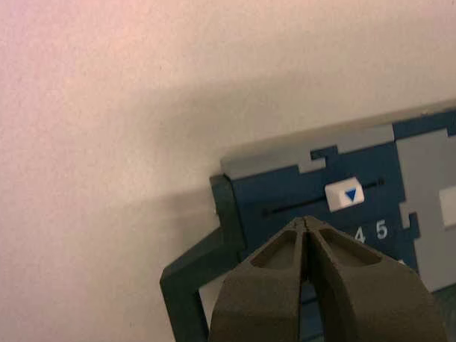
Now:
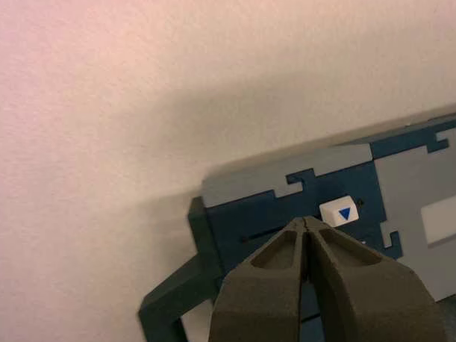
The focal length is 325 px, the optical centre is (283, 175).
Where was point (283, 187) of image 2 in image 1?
[306, 163]
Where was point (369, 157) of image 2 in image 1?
[391, 138]
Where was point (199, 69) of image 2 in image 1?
[220, 50]
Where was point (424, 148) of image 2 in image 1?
[444, 131]
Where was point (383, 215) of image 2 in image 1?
[403, 196]
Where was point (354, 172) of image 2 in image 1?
[376, 152]
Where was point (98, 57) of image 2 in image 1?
[121, 34]
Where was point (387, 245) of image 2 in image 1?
[405, 226]
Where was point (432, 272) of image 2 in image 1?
[448, 255]
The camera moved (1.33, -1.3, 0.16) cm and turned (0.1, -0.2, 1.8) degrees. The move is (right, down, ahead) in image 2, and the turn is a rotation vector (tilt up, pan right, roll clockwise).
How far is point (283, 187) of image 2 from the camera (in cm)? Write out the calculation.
Match in image 1: (306, 163)
Lens distortion: small
With the camera's turn undone = (306, 163) rotated by (-0.1, 0.2, -1.8) degrees = (307, 163)
Shift in x = 307 - 283 = 24 px
Pixels from centre = 307 - 283 = 24 px
Depth = (focal length × move right - pixels from centre × move ahead) / shift = (325 × 1.33 - 24 × 0.16) / 24 = (432.25 - 3.84) / 24 = 428.41 / 24 = 17.9 cm
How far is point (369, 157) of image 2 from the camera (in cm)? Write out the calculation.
Match in image 1: (391, 138)
Lens distortion: small
With the camera's turn undone = (391, 138) rotated by (-0.1, 0.2, -1.8) degrees = (391, 135)
Shift in x = 391 - 369 = 22 px
Pixels from centre = 391 - 283 = 108 px
Depth = (focal length × move right - pixels from centre × move ahead) / shift = (325 × 1.33 - 108 × 0.16) / 22 = (432.25 - 17.28) / 22 = 414.97 / 22 = 18.9 cm
